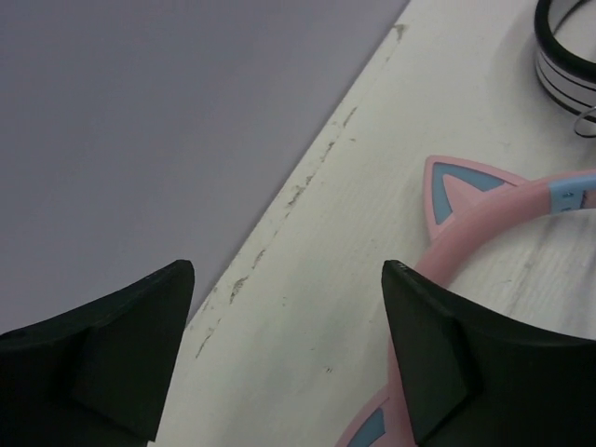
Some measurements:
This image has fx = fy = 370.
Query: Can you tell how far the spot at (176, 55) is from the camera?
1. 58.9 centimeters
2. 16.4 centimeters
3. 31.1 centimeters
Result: 2
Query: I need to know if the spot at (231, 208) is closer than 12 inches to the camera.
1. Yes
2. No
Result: 1
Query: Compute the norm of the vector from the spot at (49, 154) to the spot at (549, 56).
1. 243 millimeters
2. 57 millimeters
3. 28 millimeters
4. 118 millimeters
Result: 1
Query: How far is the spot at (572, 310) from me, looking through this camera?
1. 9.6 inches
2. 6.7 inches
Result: 2
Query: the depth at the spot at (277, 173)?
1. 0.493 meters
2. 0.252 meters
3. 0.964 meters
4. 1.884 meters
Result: 2
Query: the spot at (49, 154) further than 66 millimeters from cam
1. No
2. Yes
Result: 2
